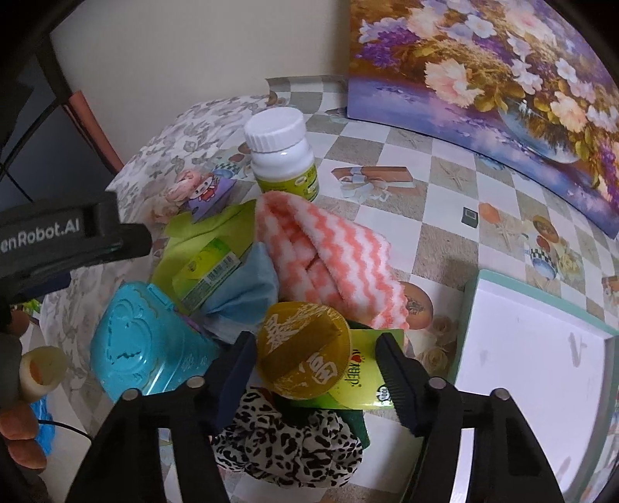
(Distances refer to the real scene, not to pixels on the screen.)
**I want to know how far the spot at x=359, y=153 is from the spot at x=362, y=103.**
~4.2 inches

**Of the spot at x=359, y=153 and the spot at x=194, y=254, which has the smaller depth?**
Closer: the spot at x=194, y=254

**depth check: the spot at x=448, y=414 beyond the spot at x=362, y=103?**
Nope

**which of the spot at x=135, y=398 and the spot at x=363, y=97 does the camera see from farther away**
The spot at x=363, y=97 is further away.

**What's the straight distance from the spot at x=135, y=398 over to the spot at x=310, y=80?**
18.9 inches

**What's the z-distance of the spot at x=310, y=80 from the camera?**
Looks like 12.9 inches.

**Between the spot at x=448, y=414 and the spot at x=363, y=97, how far is it?**
My estimate is 15.3 inches.

